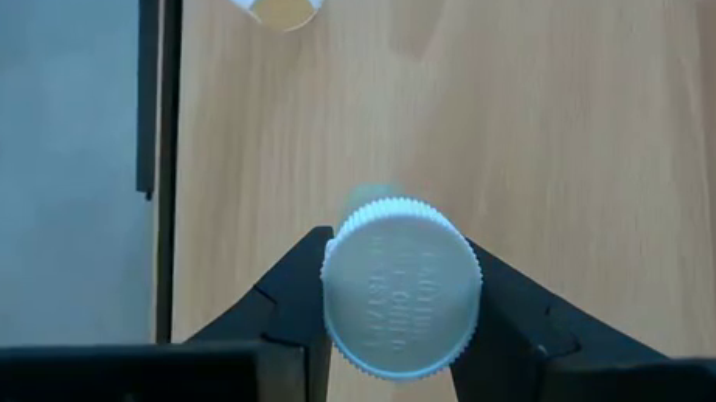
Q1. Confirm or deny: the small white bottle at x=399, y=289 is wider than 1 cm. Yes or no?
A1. yes

